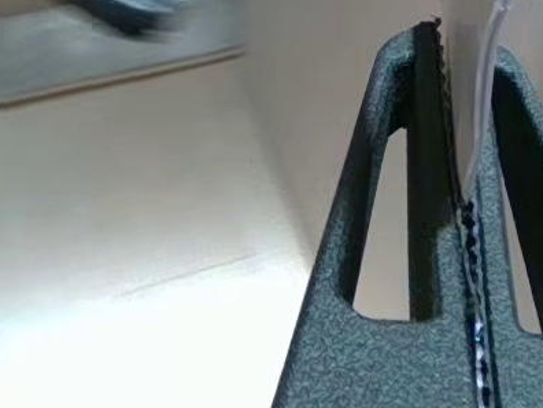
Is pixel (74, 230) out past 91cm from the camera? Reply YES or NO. YES.
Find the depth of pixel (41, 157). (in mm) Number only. 1465
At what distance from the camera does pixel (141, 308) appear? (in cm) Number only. 126.5
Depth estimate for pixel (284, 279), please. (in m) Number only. 1.284
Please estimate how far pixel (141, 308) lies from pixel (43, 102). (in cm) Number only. 48.4
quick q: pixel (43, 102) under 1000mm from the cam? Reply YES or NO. NO.
